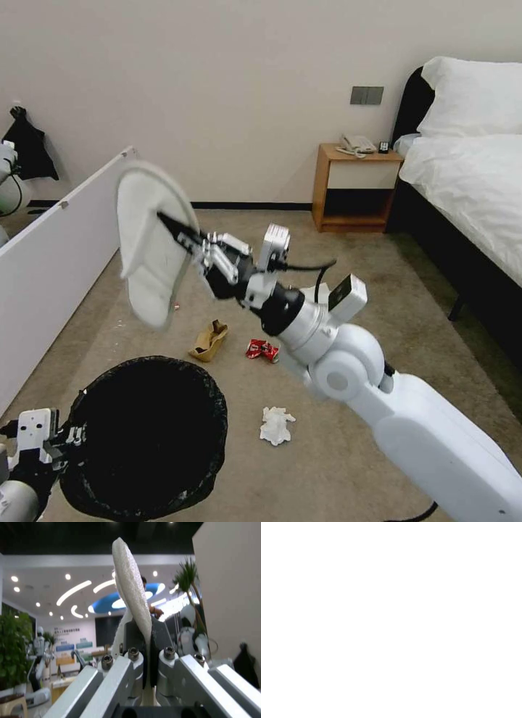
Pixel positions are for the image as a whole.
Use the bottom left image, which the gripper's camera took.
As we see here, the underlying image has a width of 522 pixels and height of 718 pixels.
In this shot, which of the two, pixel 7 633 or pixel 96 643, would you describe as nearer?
pixel 7 633

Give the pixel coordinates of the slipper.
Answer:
[133,601]

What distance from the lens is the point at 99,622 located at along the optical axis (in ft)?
21.208

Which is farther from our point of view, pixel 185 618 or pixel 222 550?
pixel 222 550

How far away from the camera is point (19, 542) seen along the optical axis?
12.229ft

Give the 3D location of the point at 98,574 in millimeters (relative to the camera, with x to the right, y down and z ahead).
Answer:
(-1068, -1164, 4464)

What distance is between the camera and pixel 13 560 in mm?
3570

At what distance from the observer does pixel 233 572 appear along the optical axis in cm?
175.9

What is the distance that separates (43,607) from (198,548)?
5.611 metres

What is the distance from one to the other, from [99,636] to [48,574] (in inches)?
118.06

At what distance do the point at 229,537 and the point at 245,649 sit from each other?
1.135 m

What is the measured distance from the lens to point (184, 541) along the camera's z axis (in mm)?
4596

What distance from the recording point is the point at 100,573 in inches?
175.49

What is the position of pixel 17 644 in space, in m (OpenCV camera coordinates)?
(-2.407, 0.393, 2.810)

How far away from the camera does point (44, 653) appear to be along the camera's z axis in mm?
3126

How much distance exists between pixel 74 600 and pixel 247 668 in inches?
211.58

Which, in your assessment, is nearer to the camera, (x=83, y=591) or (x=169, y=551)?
(x=169, y=551)

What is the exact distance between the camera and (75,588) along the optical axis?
4.791 m
